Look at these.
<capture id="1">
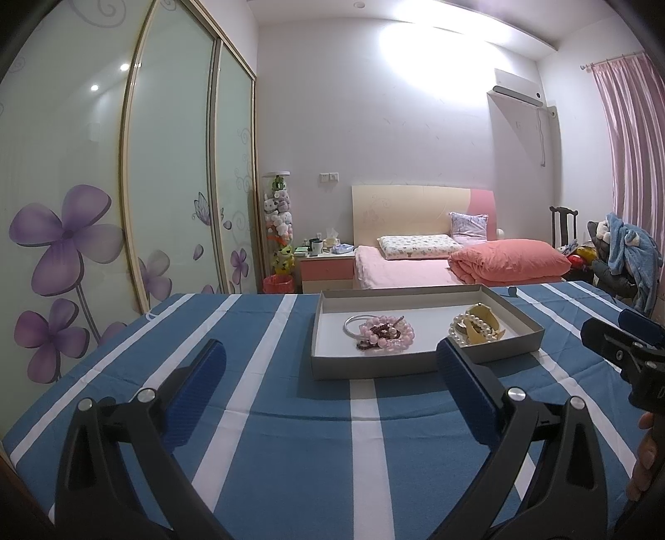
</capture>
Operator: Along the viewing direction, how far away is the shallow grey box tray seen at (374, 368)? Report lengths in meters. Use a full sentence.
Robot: Relative to the camera, the shallow grey box tray seen at (374, 368) sits at a depth of 0.27 m.
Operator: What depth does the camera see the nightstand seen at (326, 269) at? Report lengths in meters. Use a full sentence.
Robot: The range from the camera to the nightstand seen at (326, 269) is 2.08 m.
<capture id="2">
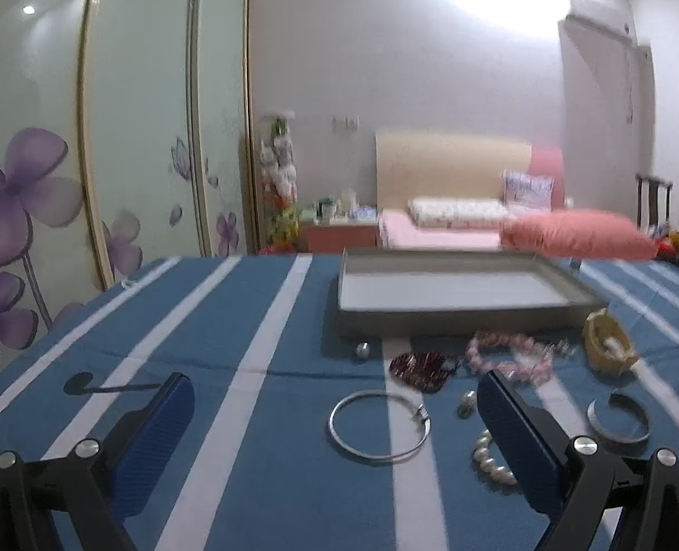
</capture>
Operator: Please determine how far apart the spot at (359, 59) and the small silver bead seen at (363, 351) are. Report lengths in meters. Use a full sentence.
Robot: The direct distance between the spot at (359, 59) and the small silver bead seen at (363, 351) works out to 2.36 m.
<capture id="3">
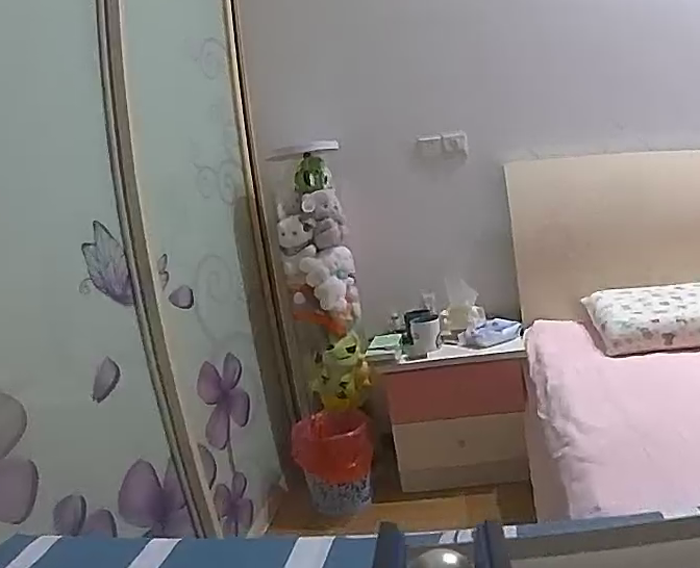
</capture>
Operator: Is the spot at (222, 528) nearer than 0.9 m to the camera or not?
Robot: No.
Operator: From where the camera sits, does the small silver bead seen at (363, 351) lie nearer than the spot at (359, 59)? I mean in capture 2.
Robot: Yes.
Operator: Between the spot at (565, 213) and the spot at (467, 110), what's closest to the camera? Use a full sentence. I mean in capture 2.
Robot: Between the spot at (565, 213) and the spot at (467, 110), the lens is nearest to the spot at (565, 213).
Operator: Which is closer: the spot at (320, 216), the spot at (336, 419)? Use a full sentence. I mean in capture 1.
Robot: Of the spot at (336, 419) and the spot at (320, 216), the one nearer the lens is the spot at (336, 419).
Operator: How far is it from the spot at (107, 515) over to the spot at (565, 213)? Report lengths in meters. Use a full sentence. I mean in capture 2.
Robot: A straight line from the spot at (107, 515) to the spot at (565, 213) would be 1.71 m long.
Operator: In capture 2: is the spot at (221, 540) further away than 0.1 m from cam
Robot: Yes.
